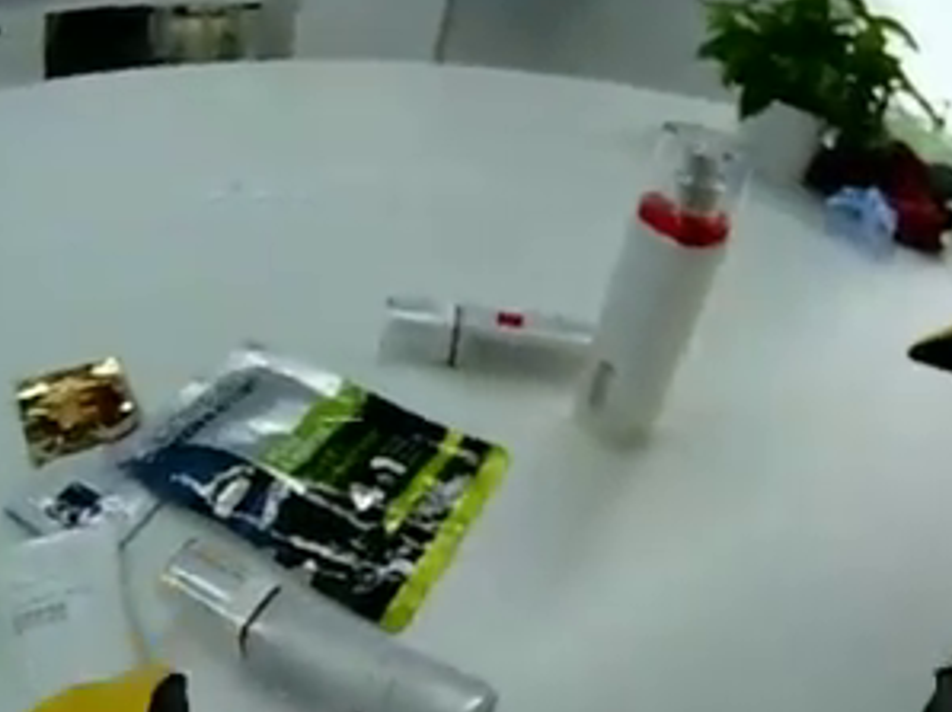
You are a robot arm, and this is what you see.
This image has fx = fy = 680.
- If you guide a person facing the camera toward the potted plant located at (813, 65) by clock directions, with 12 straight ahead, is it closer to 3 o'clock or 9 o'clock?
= 9 o'clock
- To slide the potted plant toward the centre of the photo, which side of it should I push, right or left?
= right
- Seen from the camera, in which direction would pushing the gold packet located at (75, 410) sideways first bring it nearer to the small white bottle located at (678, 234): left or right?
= right
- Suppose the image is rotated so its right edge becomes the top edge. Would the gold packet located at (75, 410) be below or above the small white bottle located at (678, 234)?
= below
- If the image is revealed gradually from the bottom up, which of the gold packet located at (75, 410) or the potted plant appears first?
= the gold packet
